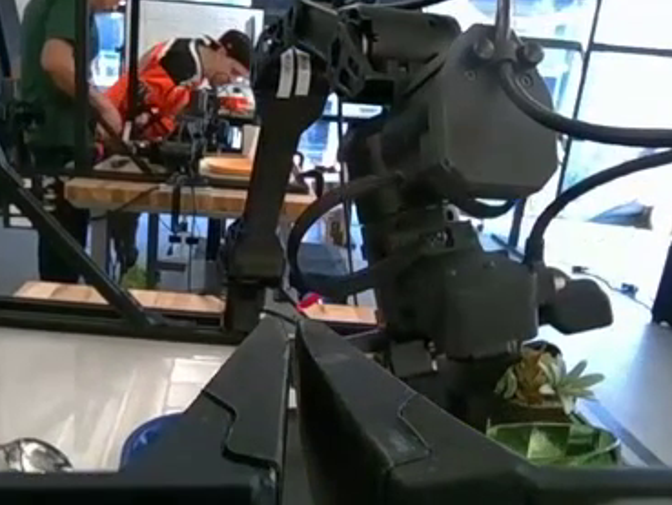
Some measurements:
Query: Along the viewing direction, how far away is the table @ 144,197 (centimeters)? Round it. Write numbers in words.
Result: one hundred sixty-seven centimetres
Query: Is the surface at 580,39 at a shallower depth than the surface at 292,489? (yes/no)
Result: no
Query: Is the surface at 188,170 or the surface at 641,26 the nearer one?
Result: the surface at 188,170
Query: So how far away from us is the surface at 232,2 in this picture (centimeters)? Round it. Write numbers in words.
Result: four hundred thirty-one centimetres
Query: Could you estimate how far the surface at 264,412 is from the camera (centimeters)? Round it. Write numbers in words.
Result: seven centimetres
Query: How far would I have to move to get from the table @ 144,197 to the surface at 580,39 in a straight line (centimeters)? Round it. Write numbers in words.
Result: three hundred ninety-nine centimetres
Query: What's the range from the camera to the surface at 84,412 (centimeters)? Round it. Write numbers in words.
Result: fifty-eight centimetres
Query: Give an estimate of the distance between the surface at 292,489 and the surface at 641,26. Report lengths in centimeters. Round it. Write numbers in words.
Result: four hundred ninety-six centimetres
